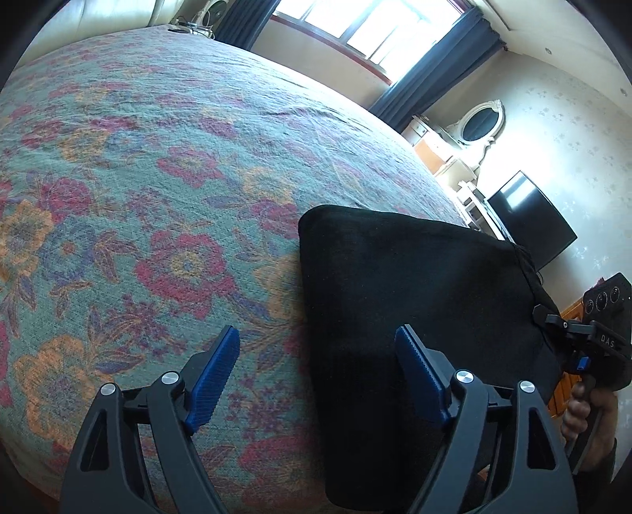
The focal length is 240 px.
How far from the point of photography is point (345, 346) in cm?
14.8

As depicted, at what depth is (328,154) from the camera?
0.464m

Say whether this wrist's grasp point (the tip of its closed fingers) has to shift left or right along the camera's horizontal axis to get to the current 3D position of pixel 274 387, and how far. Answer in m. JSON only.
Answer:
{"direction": "left", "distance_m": 0.029}

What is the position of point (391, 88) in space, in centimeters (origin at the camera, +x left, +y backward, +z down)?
(-97.6, -245.1, -232.7)

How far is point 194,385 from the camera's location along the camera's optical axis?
69 millimetres

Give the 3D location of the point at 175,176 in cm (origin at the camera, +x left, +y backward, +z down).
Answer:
(14.3, -20.0, -8.9)

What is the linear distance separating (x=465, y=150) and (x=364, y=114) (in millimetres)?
1909

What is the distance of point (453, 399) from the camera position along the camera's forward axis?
64 millimetres

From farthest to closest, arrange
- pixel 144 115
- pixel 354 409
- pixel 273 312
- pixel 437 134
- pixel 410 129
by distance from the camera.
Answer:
pixel 410 129 → pixel 437 134 → pixel 144 115 → pixel 273 312 → pixel 354 409

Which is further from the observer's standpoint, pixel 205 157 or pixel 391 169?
pixel 391 169

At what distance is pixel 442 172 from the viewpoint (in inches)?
84.52

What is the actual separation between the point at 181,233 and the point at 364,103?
345.1 cm

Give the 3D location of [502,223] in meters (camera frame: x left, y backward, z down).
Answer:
(-1.648, -1.655, -0.371)

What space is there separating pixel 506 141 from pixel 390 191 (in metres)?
2.664

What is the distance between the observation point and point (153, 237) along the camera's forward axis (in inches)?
6.08

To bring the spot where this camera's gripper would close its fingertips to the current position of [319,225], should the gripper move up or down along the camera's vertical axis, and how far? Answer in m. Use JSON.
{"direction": "up", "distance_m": 0.071}

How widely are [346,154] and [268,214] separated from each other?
374 millimetres

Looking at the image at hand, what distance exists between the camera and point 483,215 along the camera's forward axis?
69.45 inches

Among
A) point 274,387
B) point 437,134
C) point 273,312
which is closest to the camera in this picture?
point 274,387

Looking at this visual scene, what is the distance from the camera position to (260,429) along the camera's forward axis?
124 millimetres

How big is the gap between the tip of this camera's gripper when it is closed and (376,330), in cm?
4.7

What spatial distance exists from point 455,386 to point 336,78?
3.425 meters

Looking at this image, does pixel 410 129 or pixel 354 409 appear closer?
pixel 354 409

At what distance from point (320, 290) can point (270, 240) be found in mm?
77

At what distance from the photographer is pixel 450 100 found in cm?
250.8

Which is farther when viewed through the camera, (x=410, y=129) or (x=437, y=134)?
(x=410, y=129)

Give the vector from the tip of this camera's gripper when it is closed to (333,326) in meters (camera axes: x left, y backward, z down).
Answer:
(-0.012, -0.031, 0.008)
